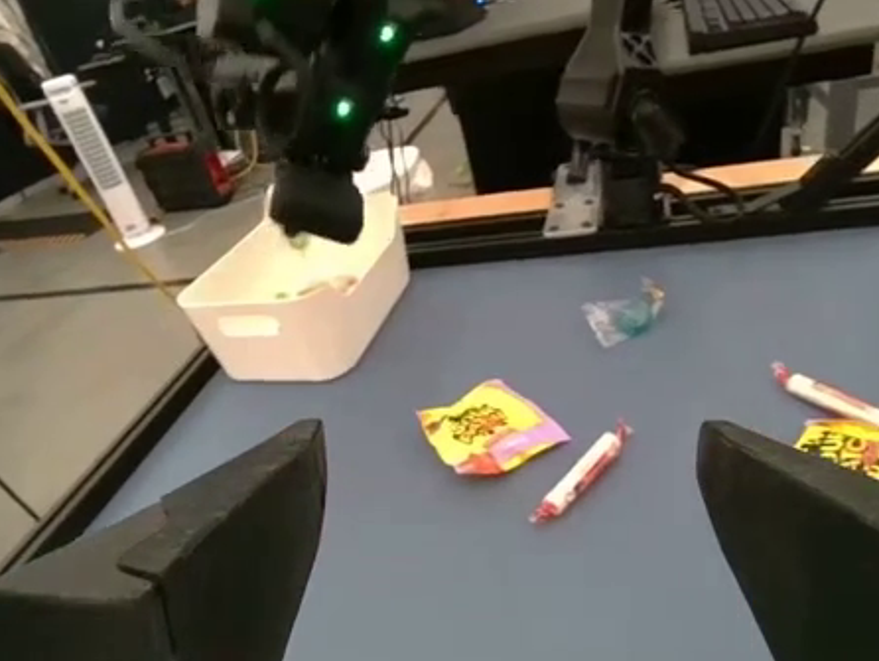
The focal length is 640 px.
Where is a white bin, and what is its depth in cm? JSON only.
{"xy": [298, 336], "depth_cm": 49.0}
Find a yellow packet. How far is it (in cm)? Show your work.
Position in the image: (485, 433)
Edge pixels: (438, 452), (538, 408)
Apparent size = √((538 - 438)² + (452 - 408)²) = 109 px
Actual size ≈ 7.2 cm
Distance from the camera = focal length · actual size / apparent size = 640 · 7.2 / 109 = 42.3 cm
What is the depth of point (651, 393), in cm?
41.8
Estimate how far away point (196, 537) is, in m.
0.066
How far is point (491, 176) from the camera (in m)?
1.444
